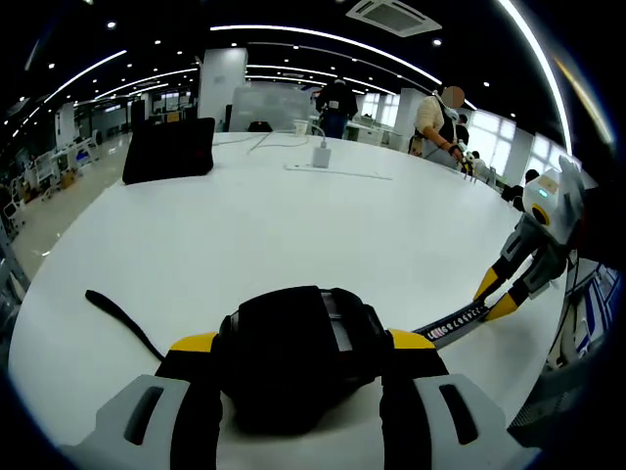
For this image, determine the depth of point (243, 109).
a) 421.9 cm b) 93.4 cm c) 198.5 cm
b) 93.4 cm
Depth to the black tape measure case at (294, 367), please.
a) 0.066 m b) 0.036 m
a) 0.066 m
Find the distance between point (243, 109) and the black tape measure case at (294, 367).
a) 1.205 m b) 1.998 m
a) 1.205 m
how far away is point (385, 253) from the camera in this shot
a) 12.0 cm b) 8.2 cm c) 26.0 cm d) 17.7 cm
c) 26.0 cm
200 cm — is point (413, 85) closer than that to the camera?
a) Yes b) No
b) No
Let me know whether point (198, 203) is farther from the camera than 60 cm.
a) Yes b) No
b) No
